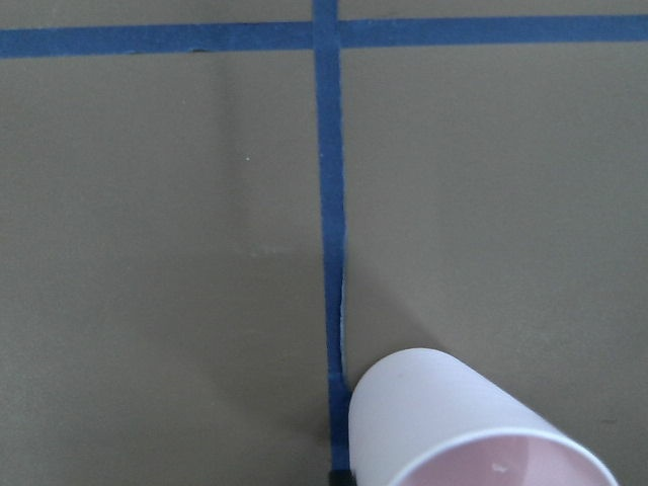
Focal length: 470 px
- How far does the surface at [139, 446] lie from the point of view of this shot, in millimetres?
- About 198 mm from the camera.
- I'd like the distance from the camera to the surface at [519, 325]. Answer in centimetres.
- Roughly 20.3 cm from the viewpoint.
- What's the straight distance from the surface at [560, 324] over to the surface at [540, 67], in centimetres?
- Approximately 10.8 cm.
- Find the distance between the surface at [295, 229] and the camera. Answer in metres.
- About 0.188 m.
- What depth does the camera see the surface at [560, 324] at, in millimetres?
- The camera is 204 mm from the surface at [560, 324].
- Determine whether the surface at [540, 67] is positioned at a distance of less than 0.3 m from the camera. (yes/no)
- Yes.
